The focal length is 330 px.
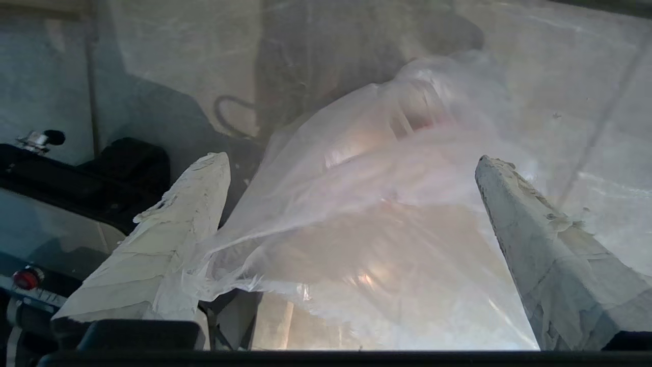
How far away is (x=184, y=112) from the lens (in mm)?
566

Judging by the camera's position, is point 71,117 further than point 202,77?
Yes

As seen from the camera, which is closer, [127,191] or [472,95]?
[127,191]

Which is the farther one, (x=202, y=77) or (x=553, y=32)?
(x=202, y=77)

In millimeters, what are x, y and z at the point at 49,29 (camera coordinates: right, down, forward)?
(-465, -259, 545)

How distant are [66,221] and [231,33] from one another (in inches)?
13.48

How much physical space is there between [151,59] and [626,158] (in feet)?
2.492

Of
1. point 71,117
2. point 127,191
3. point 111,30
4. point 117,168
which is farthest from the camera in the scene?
point 71,117

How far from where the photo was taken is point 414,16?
0.462m

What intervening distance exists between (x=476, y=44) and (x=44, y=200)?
573mm

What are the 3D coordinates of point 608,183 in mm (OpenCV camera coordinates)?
(435, -1, 503)

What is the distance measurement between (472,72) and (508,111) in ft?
0.262

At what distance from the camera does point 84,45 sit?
54.8 cm

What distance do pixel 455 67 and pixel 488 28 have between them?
2.54 inches

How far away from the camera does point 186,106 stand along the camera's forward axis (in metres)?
0.561

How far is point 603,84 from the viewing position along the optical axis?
17.92 inches

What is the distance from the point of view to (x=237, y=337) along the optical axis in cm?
52.3

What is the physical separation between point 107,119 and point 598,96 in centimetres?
79.5

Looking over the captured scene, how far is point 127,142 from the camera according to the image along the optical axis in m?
0.530

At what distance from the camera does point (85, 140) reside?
613 millimetres

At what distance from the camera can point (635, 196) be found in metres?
0.504

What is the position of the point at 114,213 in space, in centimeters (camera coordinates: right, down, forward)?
(-24.2, 3.3, 37.0)

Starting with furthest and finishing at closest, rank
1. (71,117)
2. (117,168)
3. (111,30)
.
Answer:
(71,117) > (111,30) > (117,168)
